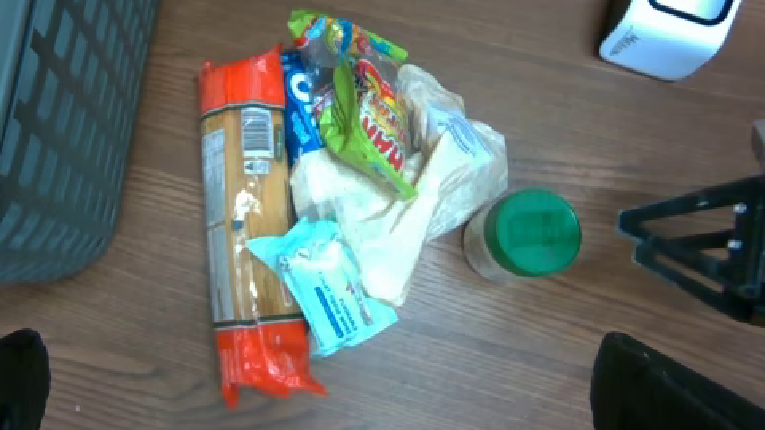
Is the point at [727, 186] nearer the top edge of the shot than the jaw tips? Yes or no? Yes.
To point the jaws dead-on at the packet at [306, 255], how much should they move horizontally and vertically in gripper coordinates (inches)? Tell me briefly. Move 0.2 in to the left and 6.0 in down.
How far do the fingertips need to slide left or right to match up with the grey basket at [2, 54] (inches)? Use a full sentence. Taken left-right from the claw, the grey basket at [2, 54] is located 4.9 in to the left.
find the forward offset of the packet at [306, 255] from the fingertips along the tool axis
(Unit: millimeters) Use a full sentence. The axial distance from the jaws to the packet at [306, 255] is 257 mm.
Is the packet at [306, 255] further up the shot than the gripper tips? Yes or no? Yes.
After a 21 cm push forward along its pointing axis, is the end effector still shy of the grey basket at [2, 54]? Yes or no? No.
